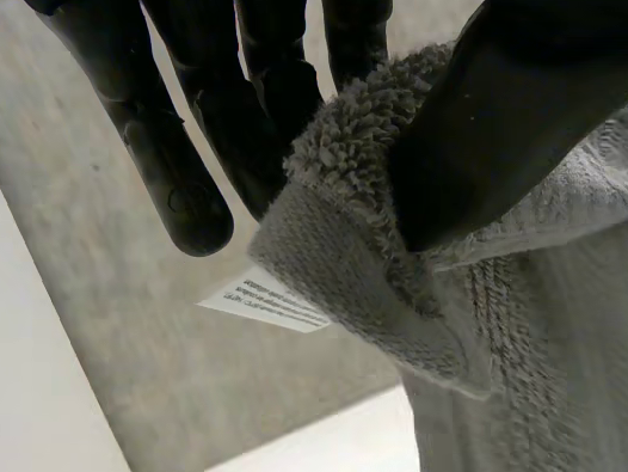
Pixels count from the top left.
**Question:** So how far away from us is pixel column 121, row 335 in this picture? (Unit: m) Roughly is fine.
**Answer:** 0.68

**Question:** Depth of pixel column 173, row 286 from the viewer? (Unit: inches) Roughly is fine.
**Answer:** 27

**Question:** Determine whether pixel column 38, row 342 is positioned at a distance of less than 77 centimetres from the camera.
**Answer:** Yep

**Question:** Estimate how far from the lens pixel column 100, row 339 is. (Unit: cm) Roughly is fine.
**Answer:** 68

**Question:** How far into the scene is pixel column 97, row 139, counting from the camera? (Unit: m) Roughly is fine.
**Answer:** 0.66

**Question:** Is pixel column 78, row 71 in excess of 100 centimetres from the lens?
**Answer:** Nope

